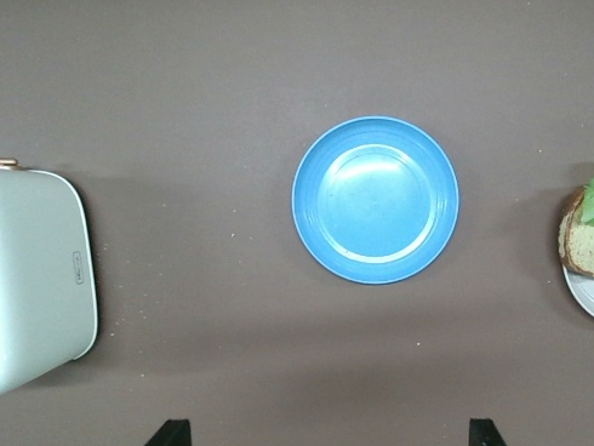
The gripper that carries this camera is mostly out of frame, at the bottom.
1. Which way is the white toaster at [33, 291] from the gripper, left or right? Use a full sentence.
To grasp the white toaster at [33, 291], the jaws have to slide left.
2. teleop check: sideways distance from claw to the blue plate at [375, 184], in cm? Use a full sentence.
The left/right displacement of the blue plate at [375, 184] relative to the tool tip is 2.6 centimeters to the right.
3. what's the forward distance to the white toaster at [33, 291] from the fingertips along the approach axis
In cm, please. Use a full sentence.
The forward offset of the white toaster at [33, 291] from the gripper's fingertips along the approach axis is 29.4 centimeters.
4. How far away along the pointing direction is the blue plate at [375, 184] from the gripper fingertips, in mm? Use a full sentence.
Depth-wise, along the approach, the blue plate at [375, 184] lies in front of the fingers by 422 millimeters.
